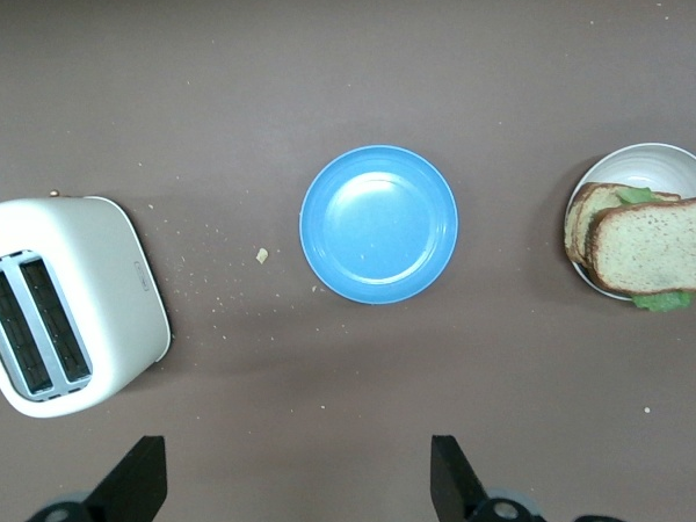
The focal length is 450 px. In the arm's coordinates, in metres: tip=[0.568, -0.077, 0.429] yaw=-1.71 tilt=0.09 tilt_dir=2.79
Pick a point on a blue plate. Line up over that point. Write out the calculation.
Blue plate: pixel (379, 218)
Spot straight below the gripper: (327, 265)
Gap right in the picture ≈ 0.069 m
Gap up in the picture ≈ 0.058 m
Picture right, in the arm's axes = (cos(yaw), sin(yaw)) = (cos(-1.71), sin(-1.71)) = (-0.139, -0.990)
Picture up, in the arm's axes = (-sin(yaw), cos(yaw)) = (0.990, -0.139)
Move = gap right × picture right + gap up × picture up = 0.069 × (-0.139, -0.990) + 0.058 × (0.990, -0.139) = (0.048, -0.076) m
New position = tip + move = (0.568, -0.077) + (0.048, -0.076) = (0.616, -0.153) m
Distance to move = √(0.048² + (-0.076)²) = 0.090 m
Lined up already (within 0.02 m)? 0.090 ≥ 0.02, so no
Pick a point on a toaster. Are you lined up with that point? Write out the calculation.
Toaster: pixel (55, 287)
Spot straight below the gripper: (327, 265)
Gap right in the picture ≈ -0.262 m
Gap up in the picture ≈ 0.006 m (measured parallel to the ground, though from here the point appears below the landing spot)
Picture right, in the arm's axes = (cos(yaw), sin(yaw)) = (cos(-1.71), sin(-1.71)) = (-0.139, -0.990)
Picture up, in the arm's axes = (-sin(yaw), cos(yaw)) = (0.990, -0.139)
Move = gap right × picture right + gap up × picture up = -0.262 × (-0.139, -0.990) + 0.006 × (0.990, -0.139) = (0.042, 0.259) m
New position = tip + move = (0.568, -0.077) + (0.042, 0.259) = (0.610, 0.182) m
Distance to move = √(0.042² + 0.259²) = 0.262 m
Lined up (within 0.02 m)? 0.262 ≥ 0.02, so no
